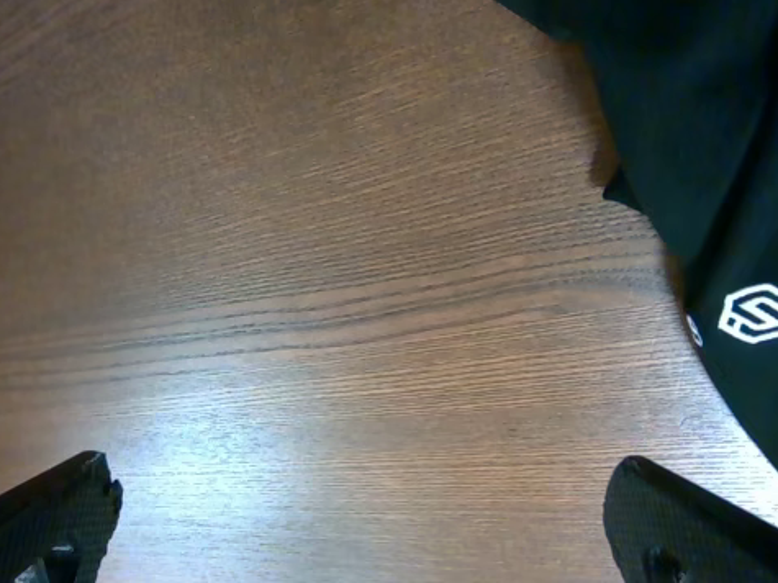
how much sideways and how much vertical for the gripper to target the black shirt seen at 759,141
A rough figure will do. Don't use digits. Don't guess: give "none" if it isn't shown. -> Right: eleven centimetres / up: five centimetres
